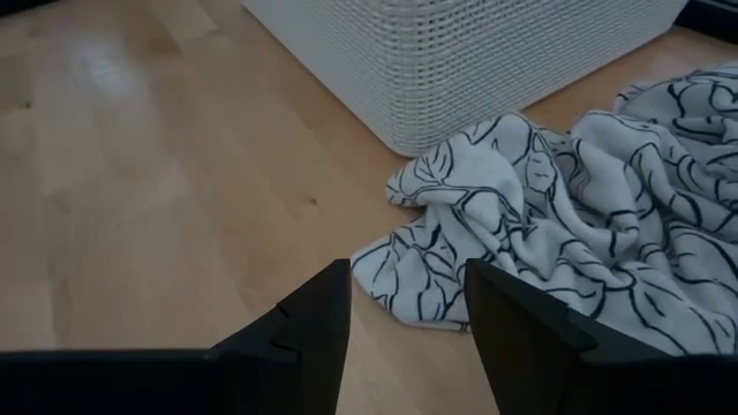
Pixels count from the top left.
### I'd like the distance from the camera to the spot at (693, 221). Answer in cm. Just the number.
14.2

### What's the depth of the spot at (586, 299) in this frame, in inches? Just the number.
5.1

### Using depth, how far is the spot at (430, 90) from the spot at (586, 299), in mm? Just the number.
118

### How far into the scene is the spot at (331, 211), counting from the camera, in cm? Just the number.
21.7

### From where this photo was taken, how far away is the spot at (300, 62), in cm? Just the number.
32.5

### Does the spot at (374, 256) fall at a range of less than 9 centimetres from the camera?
No.

